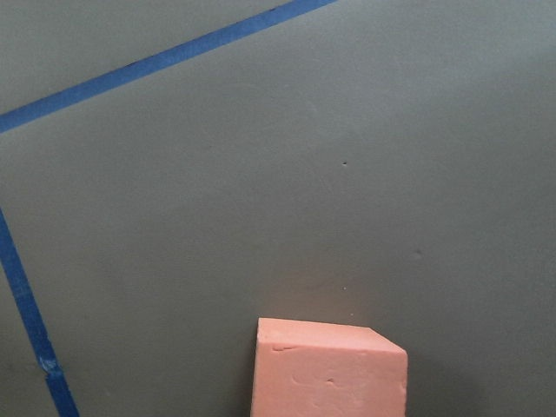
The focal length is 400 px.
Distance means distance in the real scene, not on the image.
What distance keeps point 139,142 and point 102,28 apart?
0.229 ft

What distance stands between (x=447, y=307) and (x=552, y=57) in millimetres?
161

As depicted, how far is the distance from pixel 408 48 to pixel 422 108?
0.037m

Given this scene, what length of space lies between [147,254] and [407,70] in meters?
0.180

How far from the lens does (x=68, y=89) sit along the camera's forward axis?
0.225 metres

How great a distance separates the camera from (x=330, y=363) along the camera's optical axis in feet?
0.529

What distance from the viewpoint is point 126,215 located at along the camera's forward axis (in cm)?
21.9

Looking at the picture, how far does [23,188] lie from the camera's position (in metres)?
0.218

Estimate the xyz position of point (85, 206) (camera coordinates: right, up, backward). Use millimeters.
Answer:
(-104, 2, -219)

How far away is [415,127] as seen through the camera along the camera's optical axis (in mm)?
231

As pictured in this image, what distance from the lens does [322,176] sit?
8.89 inches

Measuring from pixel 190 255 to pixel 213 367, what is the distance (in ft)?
0.198

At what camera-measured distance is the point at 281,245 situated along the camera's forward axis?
0.725 ft

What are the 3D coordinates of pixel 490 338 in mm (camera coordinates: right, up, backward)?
(116, -70, -221)

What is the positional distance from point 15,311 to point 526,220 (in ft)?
0.930

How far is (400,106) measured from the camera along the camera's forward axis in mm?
232

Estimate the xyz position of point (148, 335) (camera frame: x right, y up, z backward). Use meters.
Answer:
(-0.069, -0.066, -0.214)

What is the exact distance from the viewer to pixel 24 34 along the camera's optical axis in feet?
0.744
